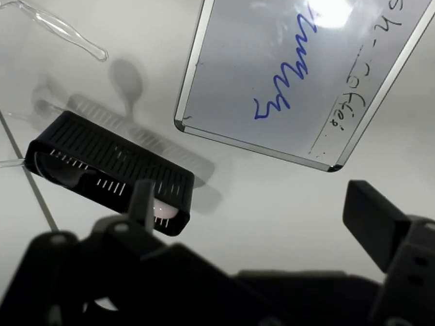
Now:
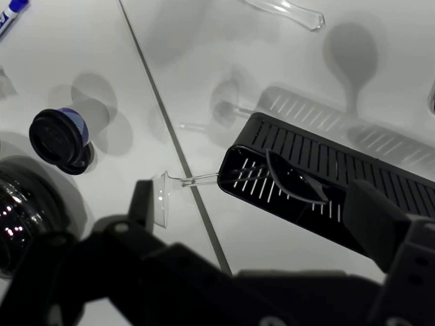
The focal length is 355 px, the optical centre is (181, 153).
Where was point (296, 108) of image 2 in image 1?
[94, 111]
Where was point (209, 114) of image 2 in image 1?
[31, 108]
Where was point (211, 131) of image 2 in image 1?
[33, 120]
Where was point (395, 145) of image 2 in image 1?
[157, 142]
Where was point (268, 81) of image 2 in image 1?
[73, 89]
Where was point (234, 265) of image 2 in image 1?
[59, 222]
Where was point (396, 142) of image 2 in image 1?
[158, 140]
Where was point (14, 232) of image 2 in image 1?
out of view
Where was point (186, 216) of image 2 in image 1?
[18, 184]
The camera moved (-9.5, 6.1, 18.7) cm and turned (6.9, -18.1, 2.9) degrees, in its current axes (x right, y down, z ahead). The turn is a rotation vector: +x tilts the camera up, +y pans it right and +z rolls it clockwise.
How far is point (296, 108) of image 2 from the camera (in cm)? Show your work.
In image 1: (94, 111)
Lens distortion: small
With the camera's turn undone = (94, 111) rotated by (-6.9, 18.1, -2.9) degrees = (207, 156)
Parallax in x = 207 - 296 = -89 px
Pixels from centre = 207 - 181 = 26 px
Depth = (focal length * move right - pixels from centre * move ahead) / parallax = (355 * (-9.5) - 26 * 18.7) / (-89) = (-3372.5 - 486.2) / (-89) = -3858.7 / (-89) = 43.4 cm
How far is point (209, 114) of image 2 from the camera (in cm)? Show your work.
In image 1: (31, 108)
Lens distortion: small
With the camera's turn undone = (31, 108) rotated by (-6.9, 18.1, -2.9) degrees = (151, 157)
Parallax in x = 151 - 209 = -58 px
Pixels from centre = 151 - 181 = -30 px
Depth = (focal length * move right - pixels from centre * move ahead) / parallax = (355 * (-9.5) - (-30) * 18.7) / (-58) = (-3372.5 - (-561)) / (-58) = -2811.5 / (-58) = 48.5 cm
